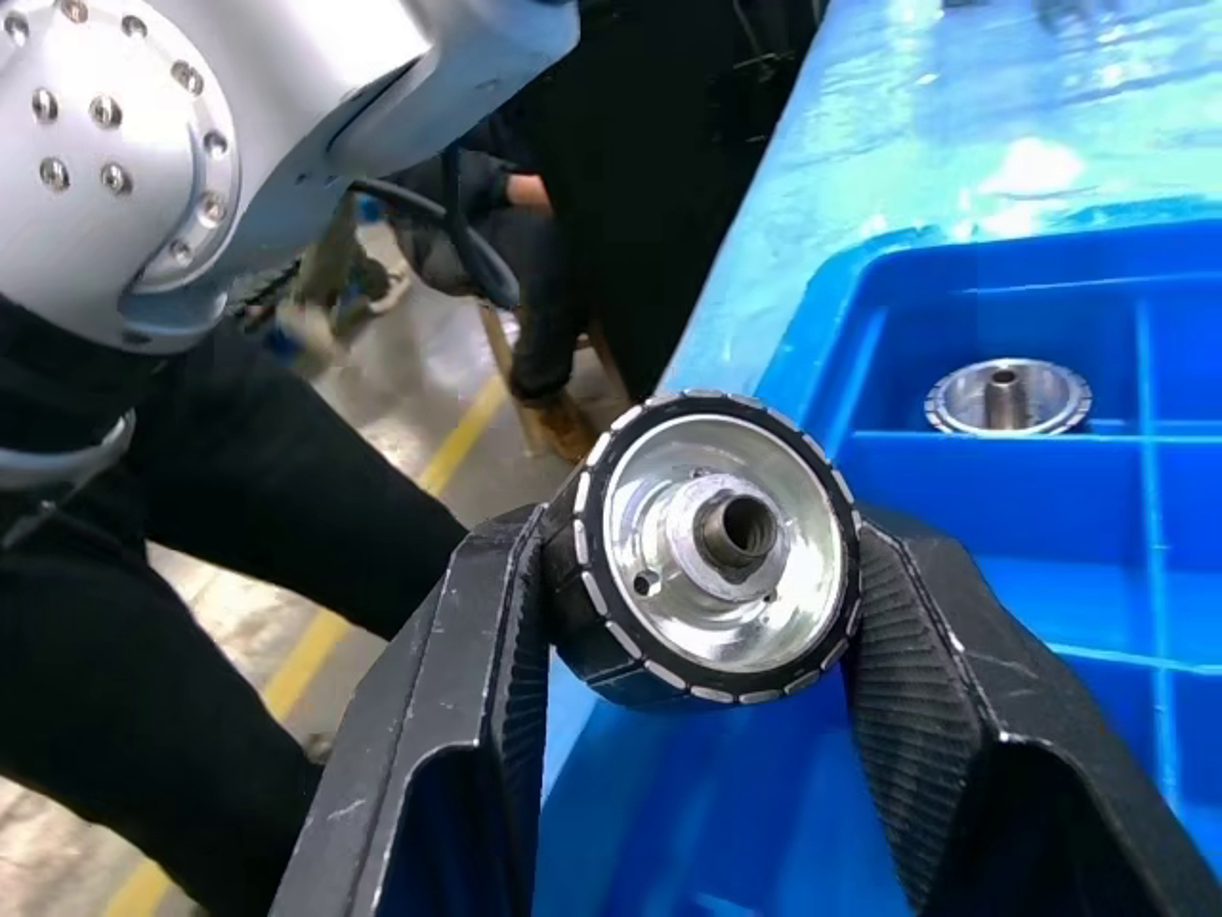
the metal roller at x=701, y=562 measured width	0.036 m
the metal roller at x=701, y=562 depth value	0.082 m
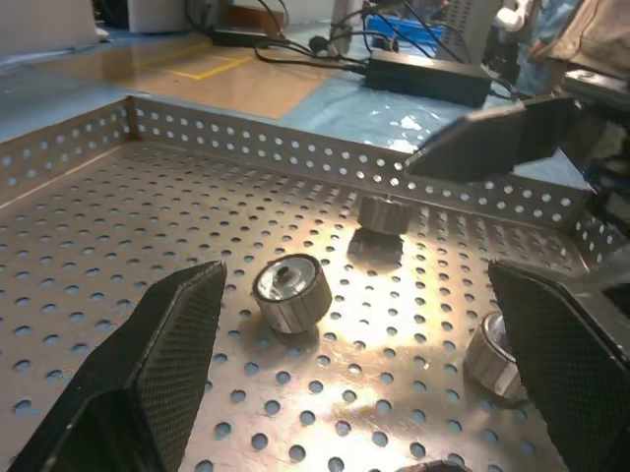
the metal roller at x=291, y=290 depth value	0.181 m
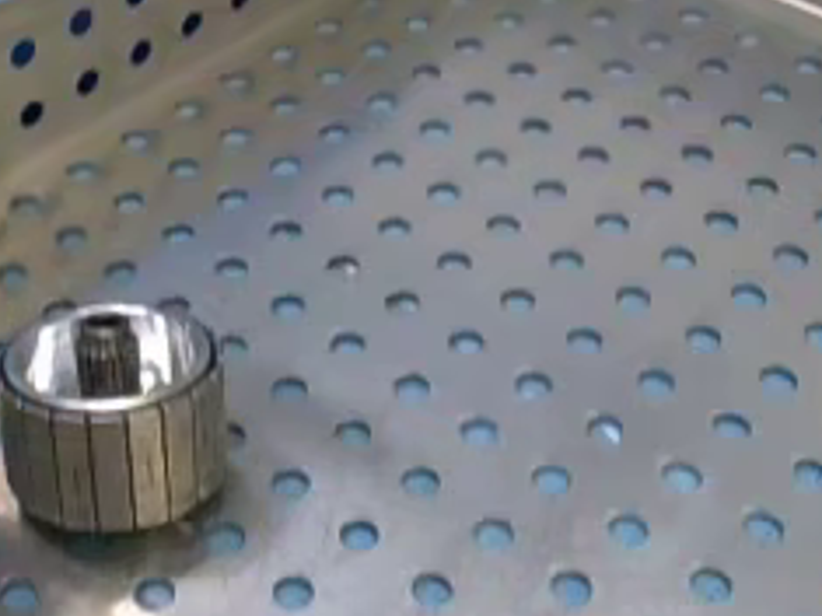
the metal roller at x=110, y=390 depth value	0.211 m
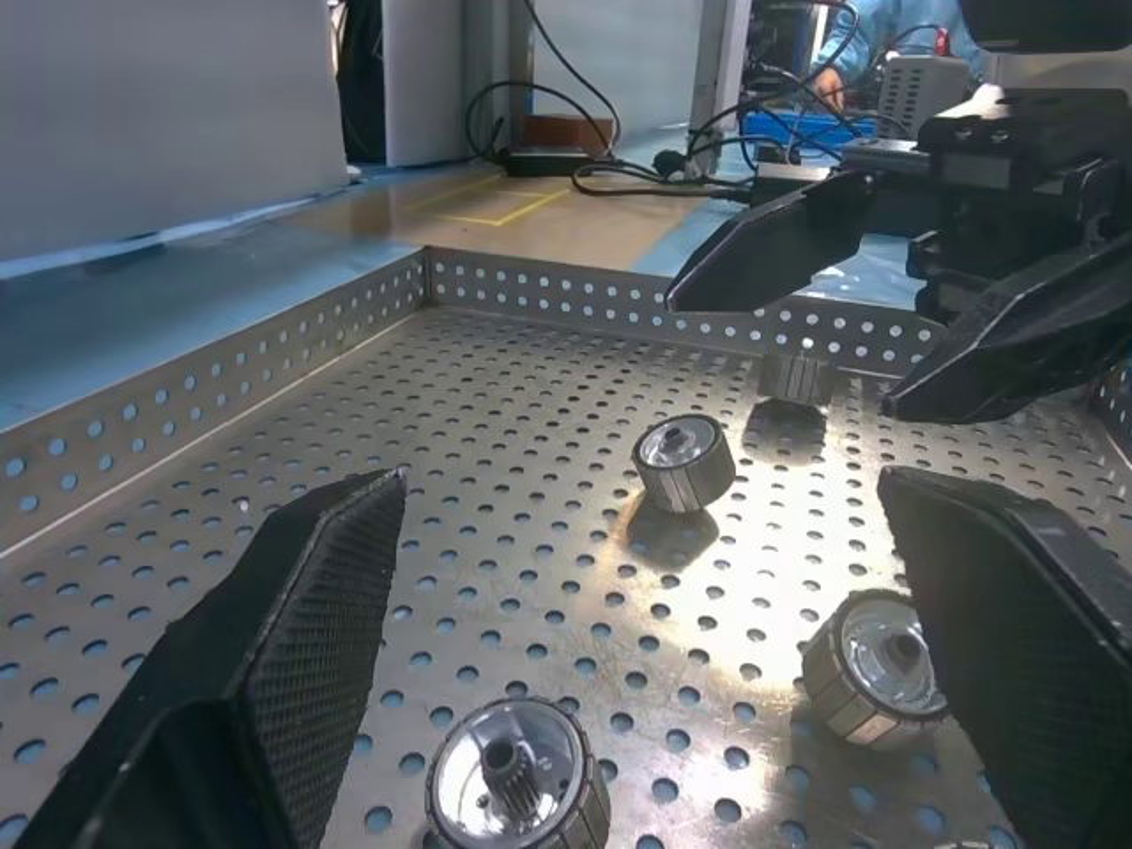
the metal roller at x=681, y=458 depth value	0.260 m
